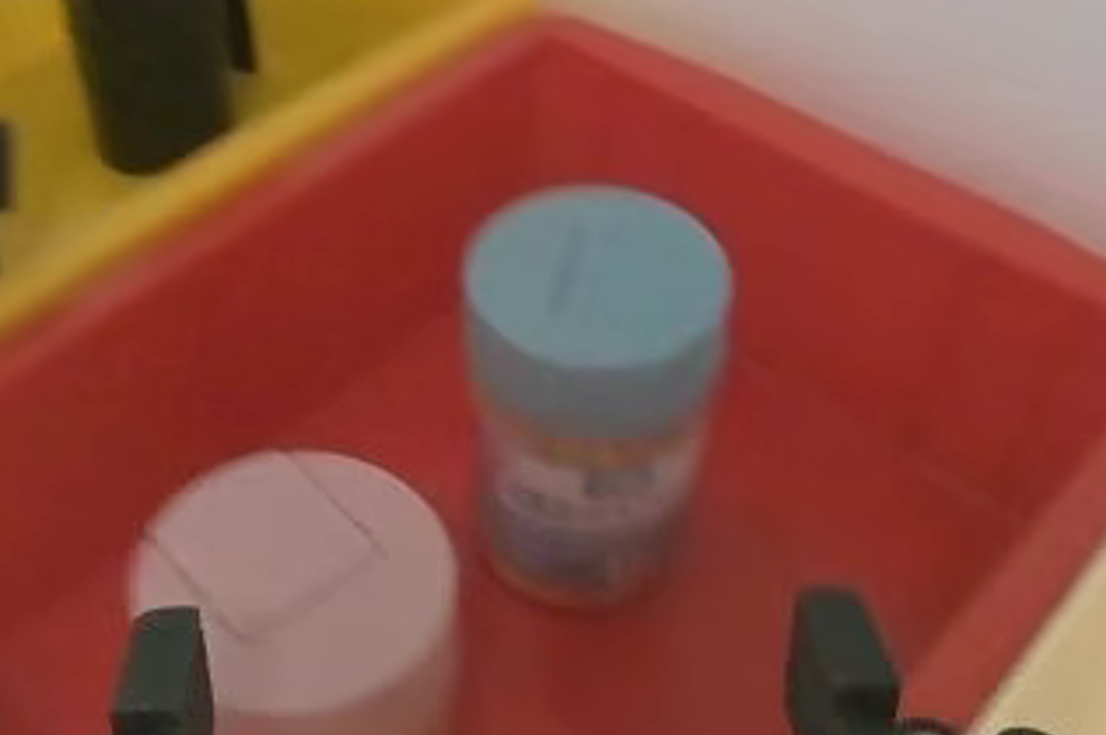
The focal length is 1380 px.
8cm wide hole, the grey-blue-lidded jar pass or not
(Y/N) Y
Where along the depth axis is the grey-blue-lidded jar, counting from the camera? approximately 24.8cm
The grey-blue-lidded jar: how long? approximately 8.8cm
